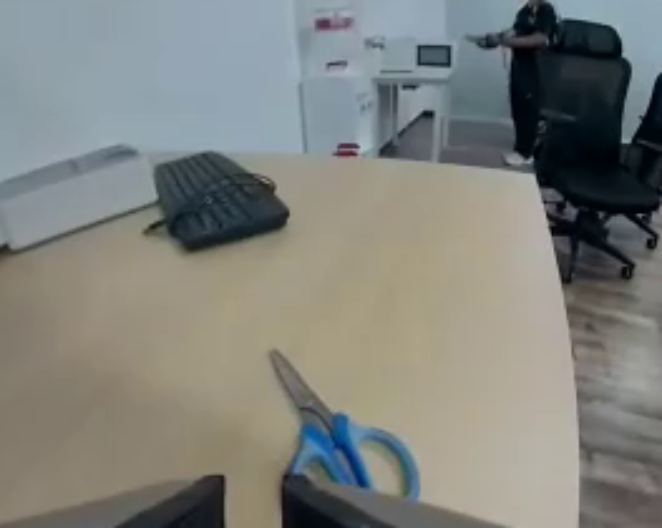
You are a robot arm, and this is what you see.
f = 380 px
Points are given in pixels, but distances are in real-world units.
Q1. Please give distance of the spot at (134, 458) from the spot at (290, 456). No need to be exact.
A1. My estimate is 0.10 m.

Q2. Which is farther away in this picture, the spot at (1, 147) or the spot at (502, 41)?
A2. I think the spot at (502, 41).

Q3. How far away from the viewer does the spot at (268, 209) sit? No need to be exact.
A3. Somewhere near 0.47 m.

